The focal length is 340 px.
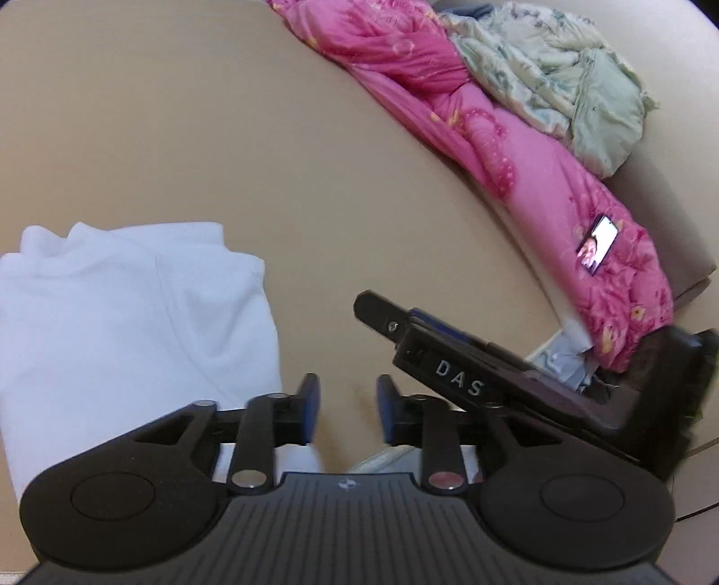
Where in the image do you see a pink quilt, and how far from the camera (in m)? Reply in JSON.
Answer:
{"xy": [517, 149], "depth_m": 0.719}

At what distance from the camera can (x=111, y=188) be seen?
277mm

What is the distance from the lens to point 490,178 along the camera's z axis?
753 millimetres

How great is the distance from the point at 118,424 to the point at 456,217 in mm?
668

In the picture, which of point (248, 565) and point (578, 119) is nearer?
point (248, 565)

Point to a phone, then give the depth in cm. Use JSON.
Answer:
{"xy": [600, 242], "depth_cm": 68.4}

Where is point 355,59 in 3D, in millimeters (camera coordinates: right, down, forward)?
(-4, -699, 784)

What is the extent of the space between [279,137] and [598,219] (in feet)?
2.565

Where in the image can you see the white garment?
(135, 315)

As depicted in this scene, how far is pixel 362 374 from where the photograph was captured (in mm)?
341

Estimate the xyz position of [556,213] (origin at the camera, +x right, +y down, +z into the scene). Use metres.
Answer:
(0.487, -0.213, 0.687)

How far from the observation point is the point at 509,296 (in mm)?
624

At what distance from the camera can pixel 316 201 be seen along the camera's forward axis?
44.4cm

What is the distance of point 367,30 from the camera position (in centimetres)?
75.3

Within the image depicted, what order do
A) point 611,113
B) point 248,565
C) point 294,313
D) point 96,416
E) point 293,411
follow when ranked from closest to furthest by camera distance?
1. point 248,565
2. point 293,411
3. point 96,416
4. point 294,313
5. point 611,113

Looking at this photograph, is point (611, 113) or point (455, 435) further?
point (611, 113)

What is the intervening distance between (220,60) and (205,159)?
1.191ft

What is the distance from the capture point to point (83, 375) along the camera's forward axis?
0.186 meters

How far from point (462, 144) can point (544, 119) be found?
296mm

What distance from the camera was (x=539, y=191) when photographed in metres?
0.692
